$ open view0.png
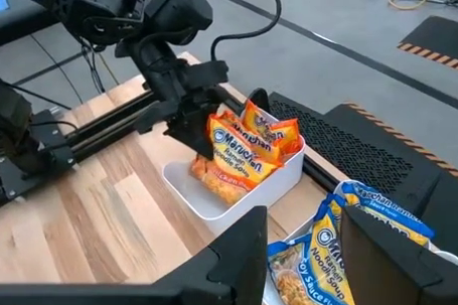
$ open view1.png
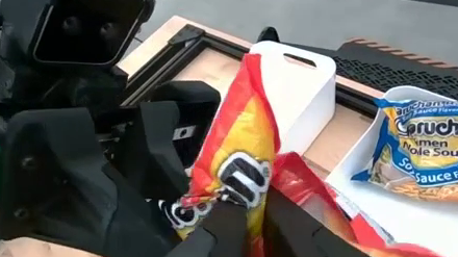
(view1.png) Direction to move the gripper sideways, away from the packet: left.
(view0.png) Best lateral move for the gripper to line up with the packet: right.
